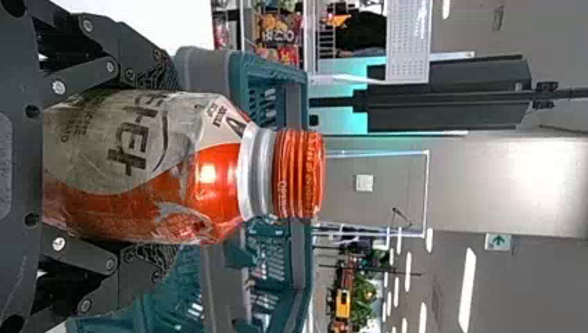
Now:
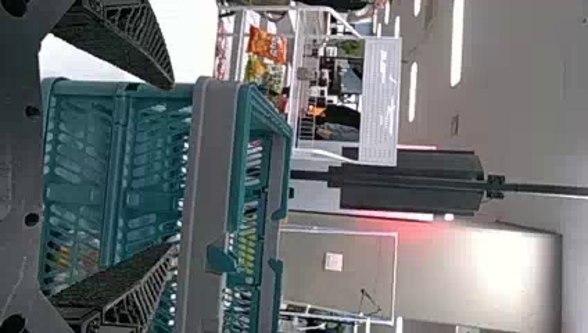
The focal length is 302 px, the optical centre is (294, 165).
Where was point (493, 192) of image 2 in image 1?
[541, 102]
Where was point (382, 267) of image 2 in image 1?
[413, 184]
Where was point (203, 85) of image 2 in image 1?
[185, 56]
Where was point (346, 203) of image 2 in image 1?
[374, 127]
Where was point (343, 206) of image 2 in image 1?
[371, 130]
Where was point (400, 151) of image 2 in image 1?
[432, 65]
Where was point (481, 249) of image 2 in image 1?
[521, 159]
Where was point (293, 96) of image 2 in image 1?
[307, 13]
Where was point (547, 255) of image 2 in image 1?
out of view
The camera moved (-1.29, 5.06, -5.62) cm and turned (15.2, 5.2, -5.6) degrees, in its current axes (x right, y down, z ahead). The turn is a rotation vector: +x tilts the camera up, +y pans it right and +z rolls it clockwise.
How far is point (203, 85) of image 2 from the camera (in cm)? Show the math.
Match in image 1: (185, 56)
Lens distortion: small
Corrected for the turn = (185, 56) rotated by (-15.2, -5.2, 5.6) degrees = (168, 127)
Parallax in y = 127 - 85 = 42 px
Pixels from centre = 127 - 165 = -38 px
Depth = (focal length * move down - pixels from centre * move ahead) / parallax = (302 * 5.06 - (-38) * (-5.62)) / 42 = (1528.12 - 213.56) / 42 = 1314.56 / 42 = 31.3 cm
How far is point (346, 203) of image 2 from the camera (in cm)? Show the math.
Match in image 1: (374, 127)
Lens distortion: small
Corrected for the turn = (374, 127) rotated by (-15.2, -5.2, 5.6) degrees = (345, 214)
Parallax in y = 214 - 203 = 11 px
Pixels from centre = 214 - 165 = 49 px
Depth = (focal length * move down - pixels from centre * move ahead) / parallax = (302 * 5.06 - 49 * (-5.62)) / 11 = (1528.12 - (-275.38)) / 11 = 1803.5 / 11 = 164.0 cm
